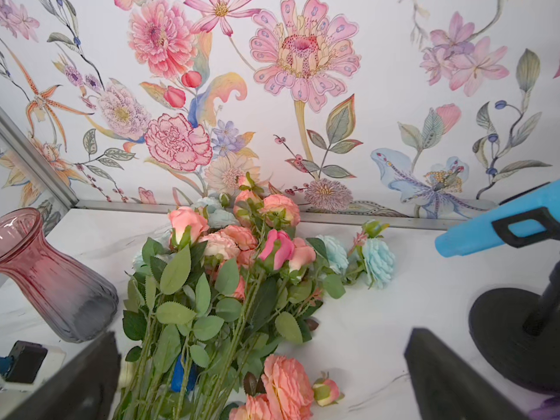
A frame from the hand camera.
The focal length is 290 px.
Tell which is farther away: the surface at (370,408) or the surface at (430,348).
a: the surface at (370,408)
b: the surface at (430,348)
a: the surface at (370,408)

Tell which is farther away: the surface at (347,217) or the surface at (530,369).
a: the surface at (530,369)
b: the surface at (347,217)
b: the surface at (347,217)

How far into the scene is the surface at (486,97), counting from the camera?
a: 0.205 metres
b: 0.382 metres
b: 0.382 metres

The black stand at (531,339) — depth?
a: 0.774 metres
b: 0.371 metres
b: 0.371 metres

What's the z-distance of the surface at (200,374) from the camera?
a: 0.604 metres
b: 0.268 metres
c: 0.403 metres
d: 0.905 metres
c: 0.403 metres

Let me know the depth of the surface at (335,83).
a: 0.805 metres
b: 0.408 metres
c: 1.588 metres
b: 0.408 metres

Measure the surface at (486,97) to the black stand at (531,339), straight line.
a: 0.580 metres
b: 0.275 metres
b: 0.275 metres

